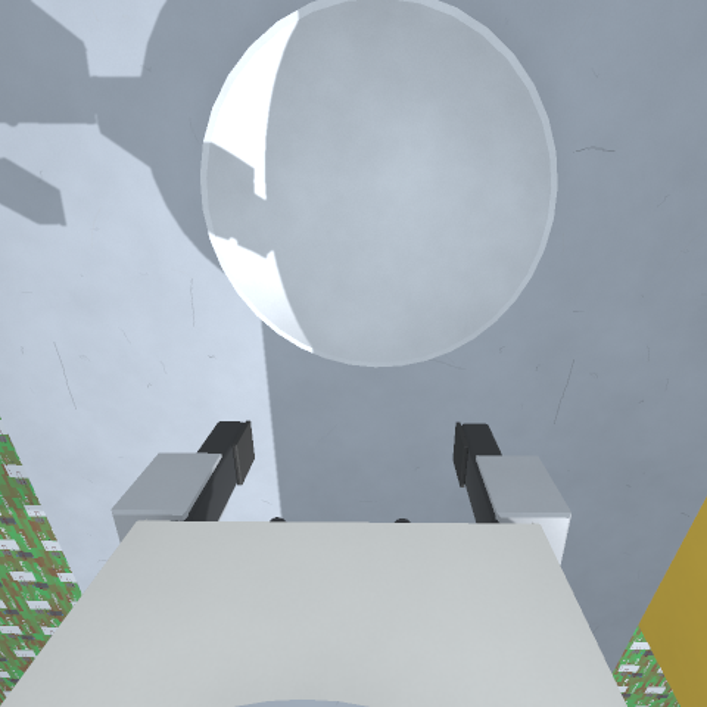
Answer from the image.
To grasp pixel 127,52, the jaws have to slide left.
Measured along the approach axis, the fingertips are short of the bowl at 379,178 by 4 inches.
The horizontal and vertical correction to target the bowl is 0 inches right and 4 inches up.
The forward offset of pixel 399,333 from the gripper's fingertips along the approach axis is 4 inches.
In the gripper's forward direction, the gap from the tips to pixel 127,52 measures 4 inches.
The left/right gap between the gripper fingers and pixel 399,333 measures 1 inch right.
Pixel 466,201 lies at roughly 9 inches from the camera.
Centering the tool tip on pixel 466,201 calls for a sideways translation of 2 inches right.
